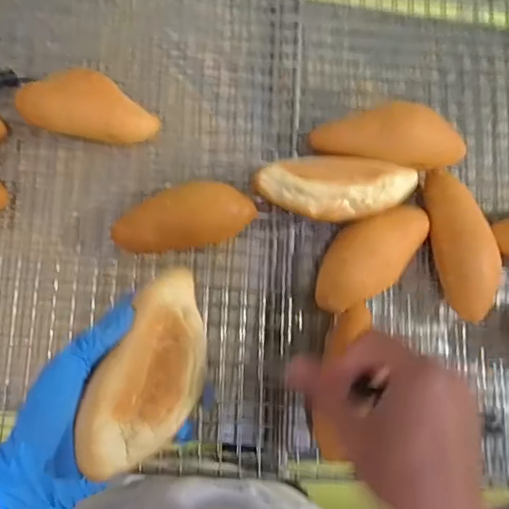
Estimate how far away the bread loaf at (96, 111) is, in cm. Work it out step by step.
Endpoints: (16, 90), (161, 121)
Real size ≈ 15.1 cm
Size in pixels = sqrt((161 - 16)^2 + (121 - 90)^2) = 148 px
Focal length ≈ 540 px
Distance from the camera = focal length * real size / size in pixels = 540 * 15.1 / 148 = 55.1 cm
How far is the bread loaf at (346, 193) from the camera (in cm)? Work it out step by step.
Endpoints: (252, 179), (414, 191)
Real size ≈ 16.4 cm
Size in pixels = sqrt((414 - 252)^2 + (191 - 179)^2) = 162 px
Distance from the camera = focal length * real size / size in pixels = 540 * 16.4 / 162 = 54.7 cm
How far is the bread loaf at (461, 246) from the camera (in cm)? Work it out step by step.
Endpoints: (445, 169), (478, 322)
Real size ≈ 16.0 cm
Size in pixels = sqrt((478 - 445)^2 + (322 - 169)^2) = 157 px
Distance from the camera = focal length * real size / size in pixels = 540 * 16.0 / 157 = 55.0 cm
